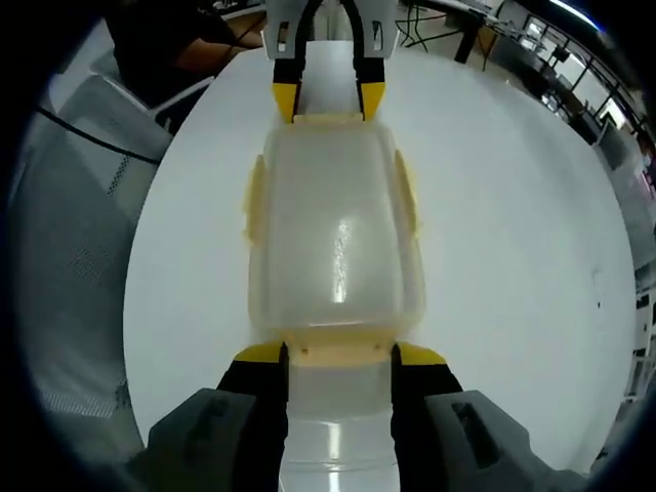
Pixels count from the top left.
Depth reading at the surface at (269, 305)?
4.9in.
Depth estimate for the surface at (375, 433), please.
4.1in.
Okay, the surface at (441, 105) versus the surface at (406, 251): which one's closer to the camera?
The surface at (406, 251).
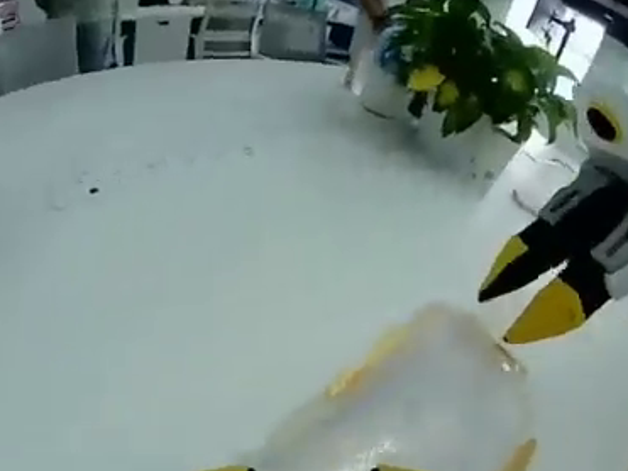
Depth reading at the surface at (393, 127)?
28.8in.
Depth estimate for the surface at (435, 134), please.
24.7in.
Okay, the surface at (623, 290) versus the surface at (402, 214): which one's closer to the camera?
The surface at (623, 290).
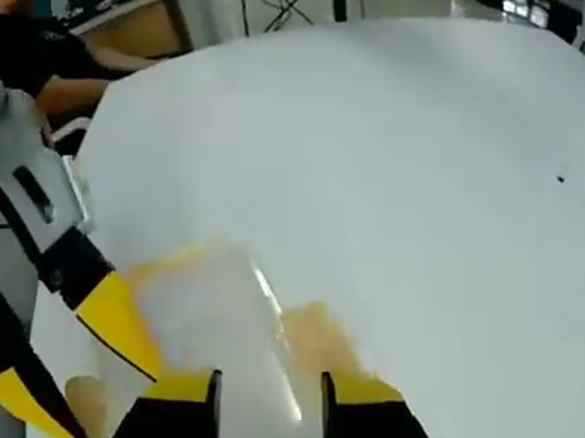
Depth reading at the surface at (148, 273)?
10.0in.
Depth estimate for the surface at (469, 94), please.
14.9in.
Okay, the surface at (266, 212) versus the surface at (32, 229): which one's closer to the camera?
The surface at (32, 229).
